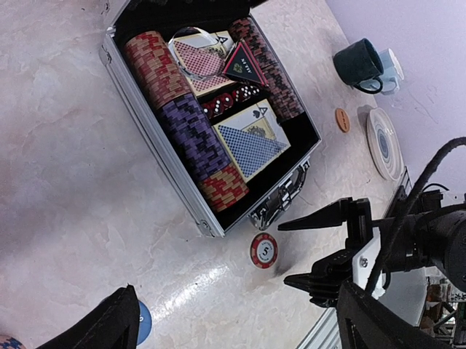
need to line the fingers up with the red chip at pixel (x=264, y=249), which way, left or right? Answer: That's right.
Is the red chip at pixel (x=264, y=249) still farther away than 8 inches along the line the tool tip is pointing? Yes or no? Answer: no
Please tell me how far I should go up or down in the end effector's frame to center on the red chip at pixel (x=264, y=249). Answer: The gripper should go 4.4 inches down.
